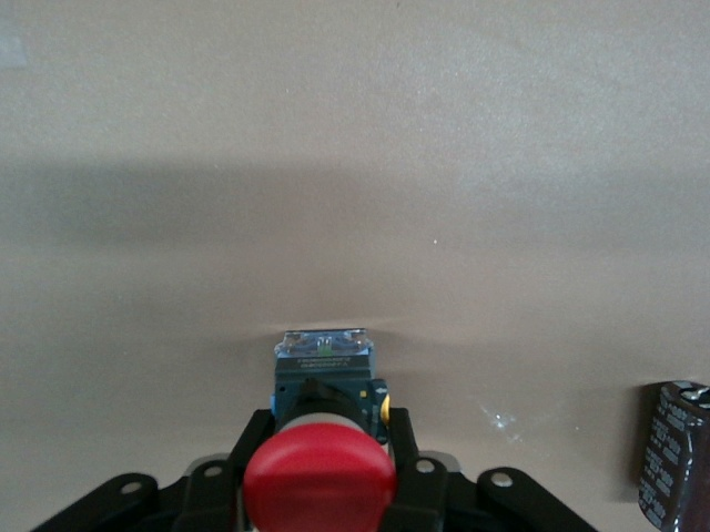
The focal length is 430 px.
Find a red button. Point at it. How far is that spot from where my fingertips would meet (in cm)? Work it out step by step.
Where the fingertips would meet: pixel (331, 433), depth ~ 16.4 cm
Red button: pixel (318, 477), depth ~ 10.7 cm
Forward = object depth - fingertip depth = 10.7 - 16.4 = -5.7 cm
Right of the fingertips ~ 0.0 cm
Down from the fingertips ~ -1.1 cm
Distance = sqrt(forward**2 + right**2 + down**2) = sqrt((-5.7)**2 + 0.0**2 + (-1.1)**2) = 5.8 cm
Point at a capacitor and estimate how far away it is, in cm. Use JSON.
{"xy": [673, 490], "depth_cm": 17.9}
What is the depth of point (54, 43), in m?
0.144
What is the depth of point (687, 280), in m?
0.178
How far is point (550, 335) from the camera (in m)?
0.181
